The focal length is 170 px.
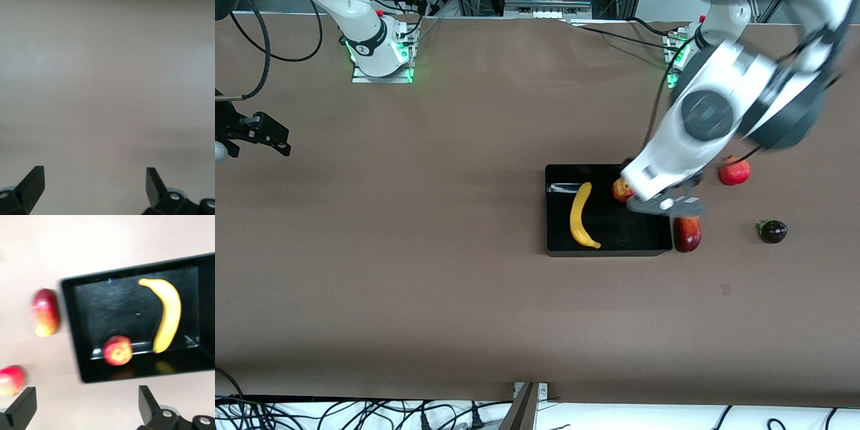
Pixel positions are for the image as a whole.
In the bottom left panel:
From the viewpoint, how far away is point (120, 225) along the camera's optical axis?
395mm

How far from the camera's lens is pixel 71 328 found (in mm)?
378

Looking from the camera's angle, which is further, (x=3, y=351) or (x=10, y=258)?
(x=3, y=351)

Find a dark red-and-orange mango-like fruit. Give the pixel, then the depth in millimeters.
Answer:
(45, 313), 400 millimeters

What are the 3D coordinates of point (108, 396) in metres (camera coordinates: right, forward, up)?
(0.002, 0.523, -0.224)

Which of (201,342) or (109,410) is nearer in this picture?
(201,342)

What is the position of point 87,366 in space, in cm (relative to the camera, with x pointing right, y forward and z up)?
(-5.3, 45.5, -11.5)

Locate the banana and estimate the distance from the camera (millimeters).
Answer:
(169, 316), 414 millimeters

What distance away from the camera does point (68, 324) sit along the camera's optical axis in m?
0.368

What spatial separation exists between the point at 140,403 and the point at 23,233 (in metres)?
0.445

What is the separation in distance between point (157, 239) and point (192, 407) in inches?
18.91

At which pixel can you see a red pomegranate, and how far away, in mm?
(7, 380), 451 mm

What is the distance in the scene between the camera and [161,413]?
0.351 ft

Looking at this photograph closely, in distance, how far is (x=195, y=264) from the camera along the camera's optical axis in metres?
0.407

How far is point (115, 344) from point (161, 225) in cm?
28.9

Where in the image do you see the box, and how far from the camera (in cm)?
[212, 304], 39.1 cm

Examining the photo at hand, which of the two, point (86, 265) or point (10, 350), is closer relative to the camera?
point (86, 265)

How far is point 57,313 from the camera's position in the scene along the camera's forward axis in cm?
42.8

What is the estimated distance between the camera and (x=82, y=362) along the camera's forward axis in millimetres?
419

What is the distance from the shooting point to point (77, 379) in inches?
20.10

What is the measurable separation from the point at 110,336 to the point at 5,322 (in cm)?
29.1
